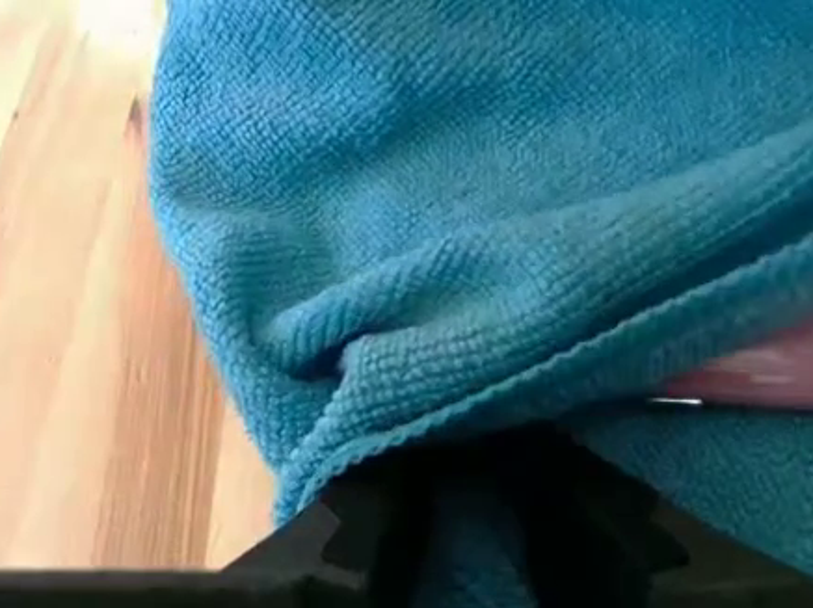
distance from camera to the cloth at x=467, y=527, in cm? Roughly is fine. 10 centimeters
